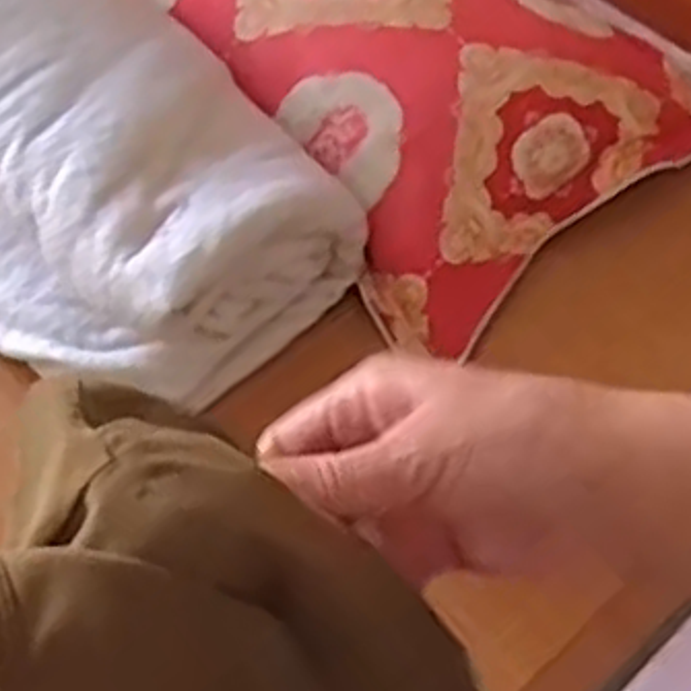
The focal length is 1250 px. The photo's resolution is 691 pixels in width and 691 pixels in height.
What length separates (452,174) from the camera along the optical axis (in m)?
1.145

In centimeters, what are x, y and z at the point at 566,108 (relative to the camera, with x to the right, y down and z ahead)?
(20.4, -22.1, 117.9)

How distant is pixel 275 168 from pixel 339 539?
72.3 centimetres

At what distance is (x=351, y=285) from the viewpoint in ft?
3.810

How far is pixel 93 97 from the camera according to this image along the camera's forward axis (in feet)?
3.443

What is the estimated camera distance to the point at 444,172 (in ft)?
3.751

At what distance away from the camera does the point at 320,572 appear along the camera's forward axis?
1.157 ft

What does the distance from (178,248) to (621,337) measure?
0.432m

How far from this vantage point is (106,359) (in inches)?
41.23

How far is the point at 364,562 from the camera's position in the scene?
367 millimetres

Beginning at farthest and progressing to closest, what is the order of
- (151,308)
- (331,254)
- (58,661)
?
(331,254) > (151,308) > (58,661)

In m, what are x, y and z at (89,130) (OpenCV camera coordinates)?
(-0.213, -0.179, 1.031)

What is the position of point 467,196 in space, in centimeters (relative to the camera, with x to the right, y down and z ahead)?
(11.0, -13.5, 114.8)

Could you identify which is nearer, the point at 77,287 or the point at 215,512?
the point at 215,512

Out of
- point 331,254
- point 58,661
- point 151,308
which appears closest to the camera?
point 58,661

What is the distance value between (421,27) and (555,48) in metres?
0.132

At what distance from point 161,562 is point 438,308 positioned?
2.779 ft

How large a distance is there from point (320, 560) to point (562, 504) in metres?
0.080

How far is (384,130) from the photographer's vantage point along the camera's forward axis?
113.9 cm

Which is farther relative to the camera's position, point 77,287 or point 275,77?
point 275,77

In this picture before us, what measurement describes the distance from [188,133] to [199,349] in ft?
0.603

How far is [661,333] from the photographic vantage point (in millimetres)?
1165
